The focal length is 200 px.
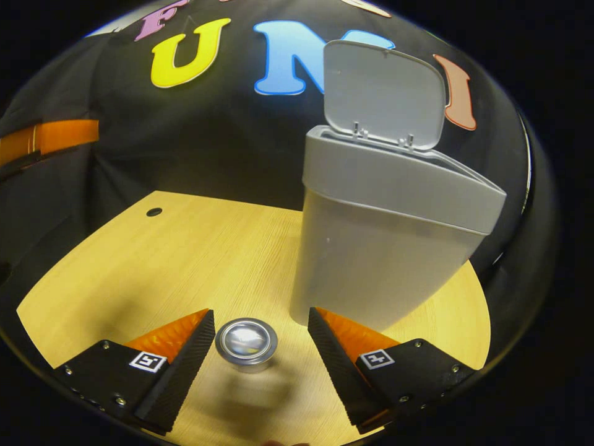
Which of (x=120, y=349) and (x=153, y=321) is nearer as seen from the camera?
(x=120, y=349)

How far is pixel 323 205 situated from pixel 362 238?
0.146ft

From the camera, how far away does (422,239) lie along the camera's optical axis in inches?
5.68

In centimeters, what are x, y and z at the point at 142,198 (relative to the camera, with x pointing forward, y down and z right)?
(59.1, -11.7, -59.2)

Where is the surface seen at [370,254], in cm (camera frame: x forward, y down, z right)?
(16.7, 3.0, 6.7)

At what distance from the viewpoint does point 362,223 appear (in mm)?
151

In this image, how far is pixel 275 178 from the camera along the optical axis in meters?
0.523

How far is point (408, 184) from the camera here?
12.1 cm

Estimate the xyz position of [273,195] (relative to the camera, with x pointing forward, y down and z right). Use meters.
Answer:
(0.557, -0.089, -0.064)

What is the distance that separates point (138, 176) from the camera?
1.759 feet

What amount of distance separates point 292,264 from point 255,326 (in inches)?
9.38

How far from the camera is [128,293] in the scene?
255 millimetres

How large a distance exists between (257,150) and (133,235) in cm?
42.7

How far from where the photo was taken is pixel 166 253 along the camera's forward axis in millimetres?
370

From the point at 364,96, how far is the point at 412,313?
429 millimetres

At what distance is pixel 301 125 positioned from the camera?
41.8 cm

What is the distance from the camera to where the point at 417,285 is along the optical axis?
17.8cm

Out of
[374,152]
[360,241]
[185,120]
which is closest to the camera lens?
[374,152]

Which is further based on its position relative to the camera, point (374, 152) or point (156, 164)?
point (156, 164)

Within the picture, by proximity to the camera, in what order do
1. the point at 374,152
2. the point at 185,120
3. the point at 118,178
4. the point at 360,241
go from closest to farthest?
1. the point at 374,152
2. the point at 360,241
3. the point at 185,120
4. the point at 118,178

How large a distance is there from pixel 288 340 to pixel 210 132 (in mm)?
570

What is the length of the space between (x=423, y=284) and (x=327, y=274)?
4.48 inches

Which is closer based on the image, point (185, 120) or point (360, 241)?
point (360, 241)
